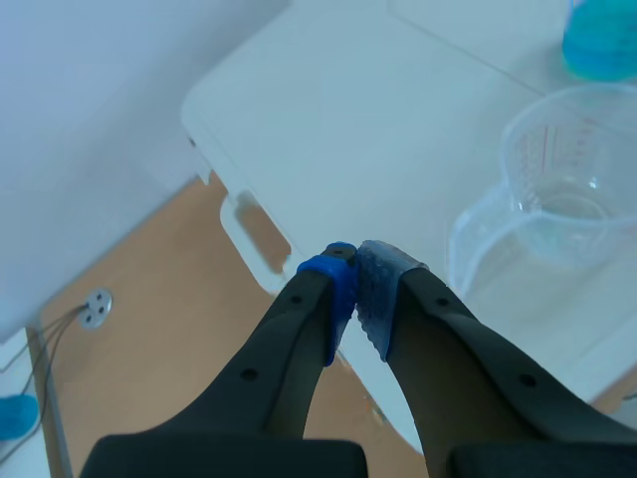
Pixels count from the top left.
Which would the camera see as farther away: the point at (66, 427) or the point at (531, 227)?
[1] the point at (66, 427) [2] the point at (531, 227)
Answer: [1] the point at (66, 427)
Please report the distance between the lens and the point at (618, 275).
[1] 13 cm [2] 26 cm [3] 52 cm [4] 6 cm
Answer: [2] 26 cm
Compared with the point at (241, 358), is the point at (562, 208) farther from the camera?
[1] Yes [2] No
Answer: [1] Yes
